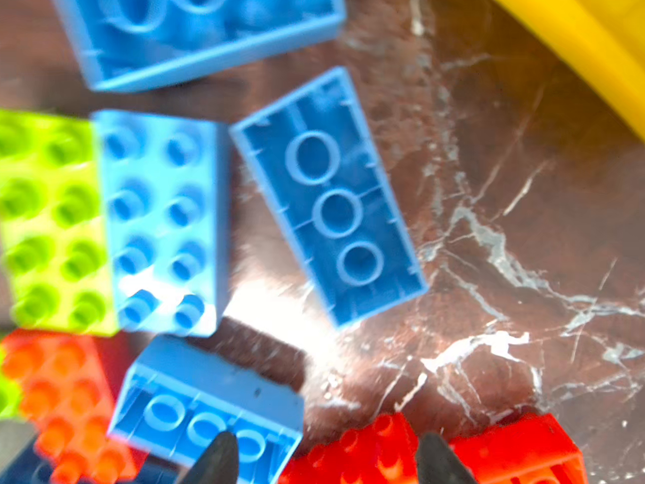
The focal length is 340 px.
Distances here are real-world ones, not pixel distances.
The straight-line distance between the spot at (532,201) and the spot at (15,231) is 167 mm.
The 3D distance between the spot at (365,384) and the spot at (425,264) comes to 56 mm.
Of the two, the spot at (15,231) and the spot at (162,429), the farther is the spot at (162,429).
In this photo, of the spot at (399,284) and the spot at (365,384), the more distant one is the spot at (365,384).
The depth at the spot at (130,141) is 92 mm.
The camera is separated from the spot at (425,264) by 125 mm.
